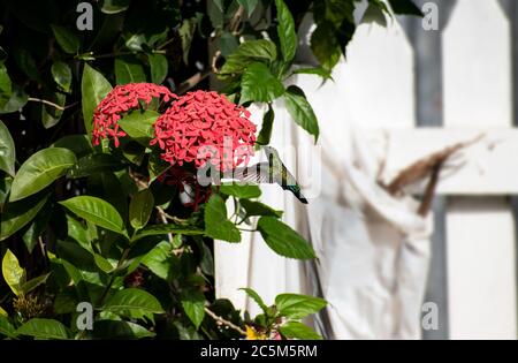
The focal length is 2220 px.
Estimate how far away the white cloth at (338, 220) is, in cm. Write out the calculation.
Opposite edges: (338, 68), (338, 340)
Real size ≈ 32.9 cm
Size in pixels = 340 − 68 = 272 px
Depth = focal length × real size ÷ size in pixels = 2220 × 32.9 ÷ 272 = 268.5 cm
